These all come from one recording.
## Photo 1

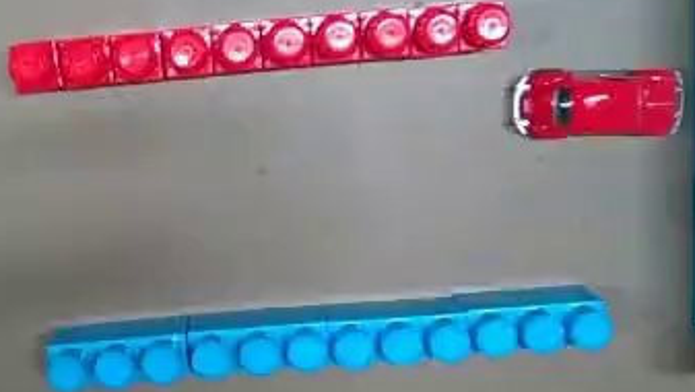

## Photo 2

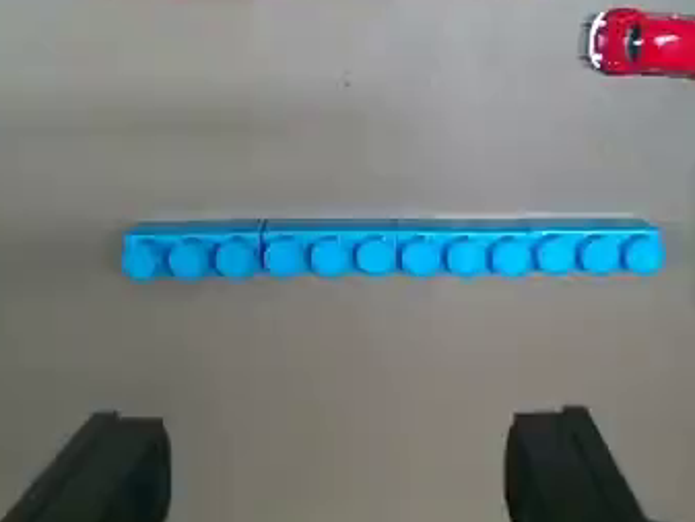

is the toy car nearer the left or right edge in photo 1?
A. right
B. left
A.
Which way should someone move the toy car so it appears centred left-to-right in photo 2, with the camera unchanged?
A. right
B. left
B.
